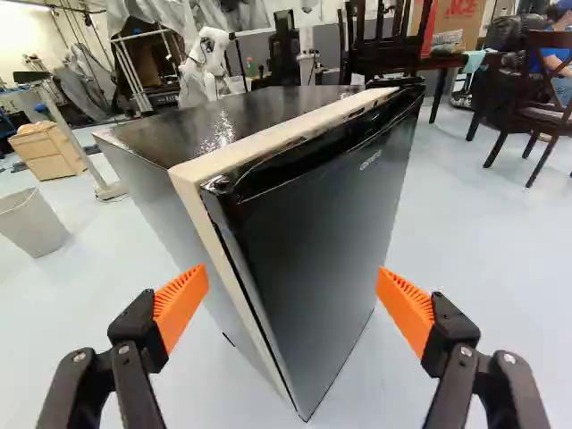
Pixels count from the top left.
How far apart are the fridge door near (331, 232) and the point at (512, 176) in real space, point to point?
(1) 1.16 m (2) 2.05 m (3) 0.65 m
2
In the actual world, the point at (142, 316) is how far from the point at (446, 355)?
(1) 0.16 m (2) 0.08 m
1
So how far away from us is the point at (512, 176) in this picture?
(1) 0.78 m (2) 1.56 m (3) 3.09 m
2
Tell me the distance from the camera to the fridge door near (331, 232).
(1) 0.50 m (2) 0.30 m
2
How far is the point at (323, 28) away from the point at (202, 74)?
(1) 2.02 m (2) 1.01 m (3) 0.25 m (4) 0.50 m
1
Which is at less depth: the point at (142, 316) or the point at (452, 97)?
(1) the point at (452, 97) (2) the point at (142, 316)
2
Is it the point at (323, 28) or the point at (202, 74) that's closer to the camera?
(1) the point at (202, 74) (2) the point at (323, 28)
1
